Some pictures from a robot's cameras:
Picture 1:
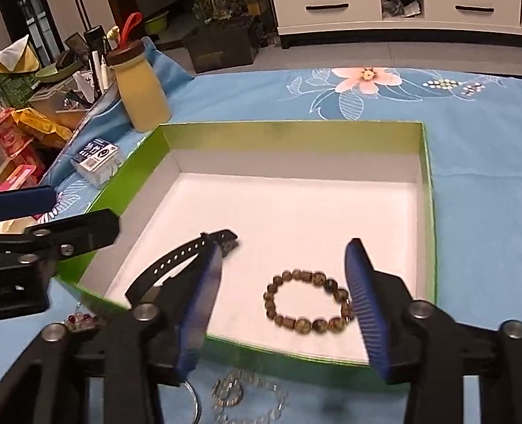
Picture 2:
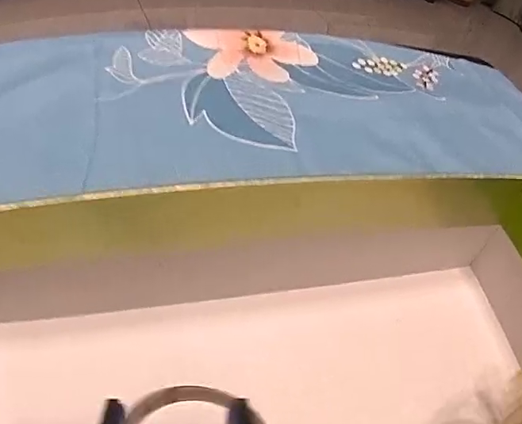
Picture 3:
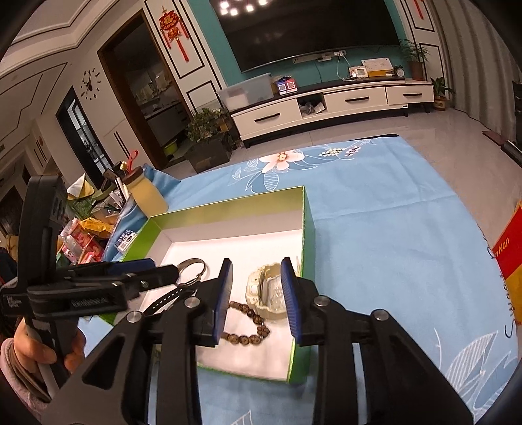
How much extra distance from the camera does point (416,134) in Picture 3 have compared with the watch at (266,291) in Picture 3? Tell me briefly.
by 93.2 cm
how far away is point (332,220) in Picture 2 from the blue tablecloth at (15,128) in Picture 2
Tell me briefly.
Somewhere around 21.0 cm.
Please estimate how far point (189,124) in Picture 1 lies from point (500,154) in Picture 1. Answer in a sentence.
I get 34.5 cm.
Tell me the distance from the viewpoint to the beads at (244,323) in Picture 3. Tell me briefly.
Depth: 20.2 cm.
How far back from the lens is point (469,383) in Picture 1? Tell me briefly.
Roughly 17.0 cm from the viewpoint.
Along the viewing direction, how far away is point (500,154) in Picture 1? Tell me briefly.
Looks like 29.3 cm.
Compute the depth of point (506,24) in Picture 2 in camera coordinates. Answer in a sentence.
Point (506,24) in Picture 2 sits about 225.6 cm away.
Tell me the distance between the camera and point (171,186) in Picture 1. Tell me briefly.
Maybe 37.9 cm.
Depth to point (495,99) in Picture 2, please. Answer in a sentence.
The depth is 44.8 cm.
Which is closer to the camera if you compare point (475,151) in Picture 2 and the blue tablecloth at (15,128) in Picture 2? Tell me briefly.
The blue tablecloth at (15,128) in Picture 2, it seems.
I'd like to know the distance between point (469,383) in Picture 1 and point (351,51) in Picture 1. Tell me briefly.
Looks like 175.3 cm.
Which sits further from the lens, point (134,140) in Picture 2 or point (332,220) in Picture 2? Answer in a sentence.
Point (134,140) in Picture 2 lies farther out.
